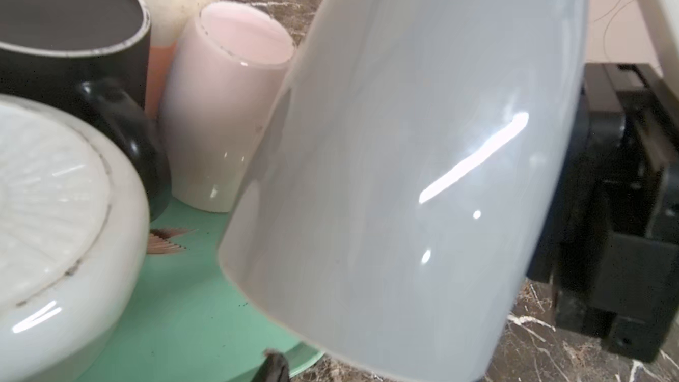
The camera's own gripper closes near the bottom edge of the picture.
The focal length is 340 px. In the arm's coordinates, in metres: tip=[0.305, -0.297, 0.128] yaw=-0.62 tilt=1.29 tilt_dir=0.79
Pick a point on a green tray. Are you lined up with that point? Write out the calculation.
Green tray: at (174, 367)
Going straight down, the gripper lands at: (359, 378)
Gap right in the picture ≈ -0.042 m
Gap up in the picture ≈ 0.029 m
Picture right, in the arm's axes = (cos(yaw), sin(yaw)) = (cos(-0.62), sin(-0.62)) = (0.814, -0.581)
Picture up, in the arm's axes = (-sin(yaw), cos(yaw)) = (0.581, 0.814)
Move = gap right × picture right + gap up × picture up = -0.042 × (0.814, -0.581) + 0.029 × (0.581, 0.814) = (-0.017, 0.048) m
Goal = tip + move = (0.305, -0.297) + (-0.017, 0.048) = (0.288, -0.249) m
Distance to move = √((-0.017)² + 0.048²) = 0.051 m
Lined up (within 0.02 m)? 0.051 ≥ 0.02, so no
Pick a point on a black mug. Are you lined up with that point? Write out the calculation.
Black mug: at (18, 20)
Going straight down, the gripper lands at: (359, 378)
Gap right in the picture ≈ -0.136 m
Gap up in the picture ≈ 0.102 m
Picture right, in the arm's axes = (cos(yaw), sin(yaw)) = (cos(-0.62), sin(-0.62)) = (0.814, -0.581)
Picture up, in the arm's axes = (-sin(yaw), cos(yaw)) = (0.581, 0.814)
Move = gap right × picture right + gap up × picture up = -0.136 × (0.814, -0.581) + 0.102 × (0.581, 0.814) = (-0.051, 0.162) m
Goal = tip + move = (0.305, -0.297) + (-0.051, 0.162) = (0.254, -0.135) m
Distance to move = √((-0.051)² + 0.162²) = 0.170 m
Lined up (within 0.02 m)? 0.170 ≥ 0.02, so no
